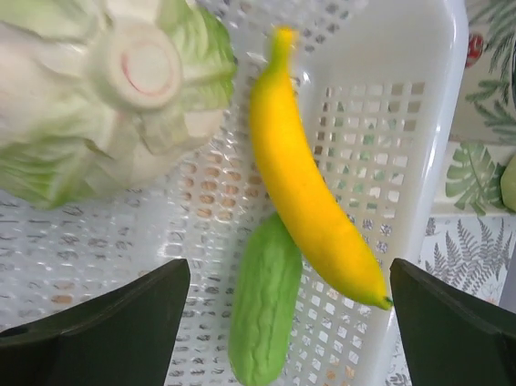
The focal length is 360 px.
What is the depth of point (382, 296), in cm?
19.3
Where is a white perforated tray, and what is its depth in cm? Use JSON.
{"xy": [411, 109], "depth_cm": 20.3}
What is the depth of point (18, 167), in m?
0.15
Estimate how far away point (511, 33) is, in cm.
19.7
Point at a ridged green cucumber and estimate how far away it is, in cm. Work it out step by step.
Pixel: (262, 314)
Edges: (234, 295), (296, 305)
Apparent size = √((296 - 234)² + (305 - 295)²) = 63 px
Actual size ≈ 4.3 cm
Depth = focal length × actual size / apparent size = 360 × 4.3 / 63 = 24.6 cm
